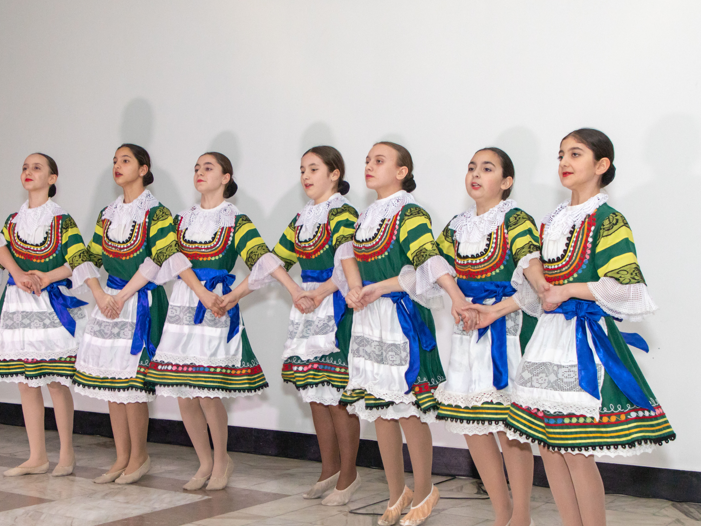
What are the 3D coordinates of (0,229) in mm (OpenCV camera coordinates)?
(-2114, -200, 5192)

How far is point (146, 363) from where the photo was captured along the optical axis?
12.9ft

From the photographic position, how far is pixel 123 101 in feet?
17.3

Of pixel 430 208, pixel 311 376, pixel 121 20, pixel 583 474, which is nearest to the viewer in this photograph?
pixel 583 474

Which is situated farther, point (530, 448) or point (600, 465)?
point (600, 465)

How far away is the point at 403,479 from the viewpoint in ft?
11.2

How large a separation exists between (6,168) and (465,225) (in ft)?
12.0

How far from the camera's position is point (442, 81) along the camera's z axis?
171 inches

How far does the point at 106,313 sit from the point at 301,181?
3.76 feet

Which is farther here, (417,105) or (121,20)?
(121,20)

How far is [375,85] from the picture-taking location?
4524 millimetres

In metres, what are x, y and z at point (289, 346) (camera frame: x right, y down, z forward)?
(-0.26, 0.36, 3.72)

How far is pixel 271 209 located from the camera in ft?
15.8

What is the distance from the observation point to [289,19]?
4765mm

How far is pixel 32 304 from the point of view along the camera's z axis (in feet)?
13.2

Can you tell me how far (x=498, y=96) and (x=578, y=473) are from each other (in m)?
2.08

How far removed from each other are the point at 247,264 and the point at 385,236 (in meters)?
0.87

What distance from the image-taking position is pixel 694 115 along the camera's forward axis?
3827 millimetres

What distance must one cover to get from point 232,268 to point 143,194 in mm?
531

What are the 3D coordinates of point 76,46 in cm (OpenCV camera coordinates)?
(-172, -136, 544)

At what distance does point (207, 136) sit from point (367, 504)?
236 centimetres

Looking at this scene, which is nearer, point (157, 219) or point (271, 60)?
point (157, 219)

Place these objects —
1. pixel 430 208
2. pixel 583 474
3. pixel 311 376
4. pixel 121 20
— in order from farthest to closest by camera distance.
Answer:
pixel 121 20, pixel 430 208, pixel 311 376, pixel 583 474
